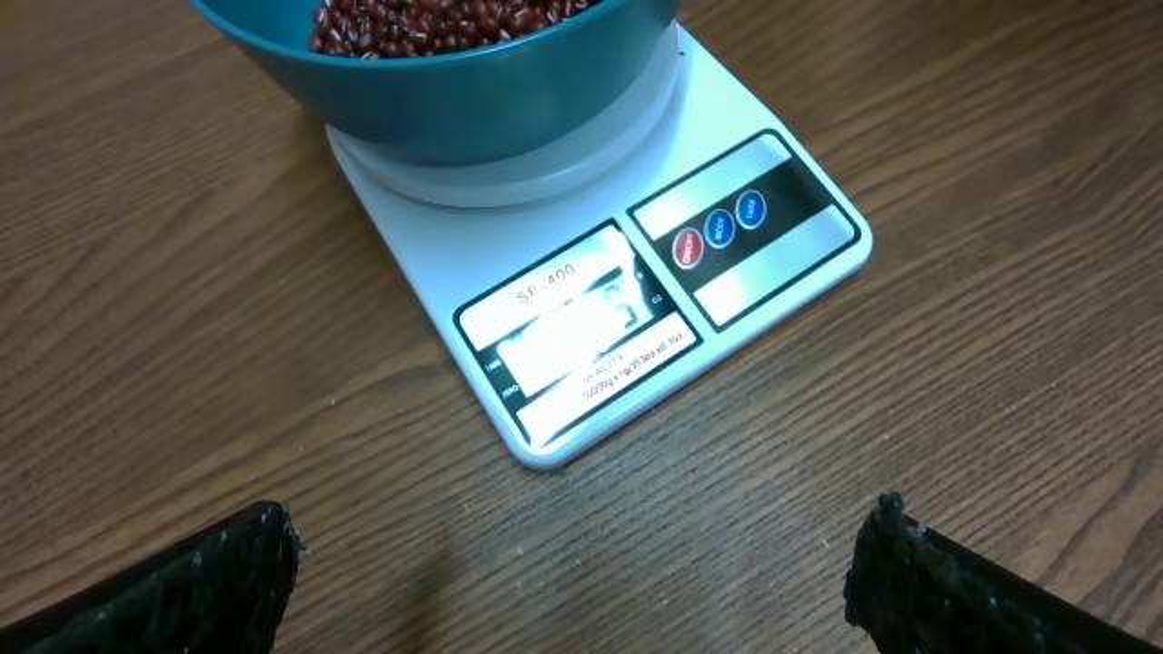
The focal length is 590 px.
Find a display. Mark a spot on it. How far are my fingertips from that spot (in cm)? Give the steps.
Where the fingertips would meet: at (578, 538), depth ≈ 9.5 cm
Display: at (571, 333), depth ≈ 20.2 cm
Ahead = object depth - fingertip depth = 20.2 - 9.5 = 10.7 cm
Right of the fingertips ≈ -0.4 cm
Down from the fingertips ≈ -3.2 cm
Straight-line distance = sqrt(ahead^2 + right^2 + down^2) = sqrt(10.7^2 + (-0.4)^2 + (-3.2)^2) = 11.2 cm
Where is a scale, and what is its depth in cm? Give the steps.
Position in the image: (611, 253)
Edges: (425, 308), (760, 104)
Size in pixels = sqrt((760 - 425)^2 + (308 - 104)^2) = 392 px
Actual size ≈ 15.0 cm
Distance = focal length * actual size / size in pixels = 590 * 15.0 / 392 = 22.6 cm
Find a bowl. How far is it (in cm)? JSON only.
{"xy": [475, 106], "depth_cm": 15.9}
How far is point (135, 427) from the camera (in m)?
0.217
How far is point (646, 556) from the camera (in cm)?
19.0
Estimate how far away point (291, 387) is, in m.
0.220
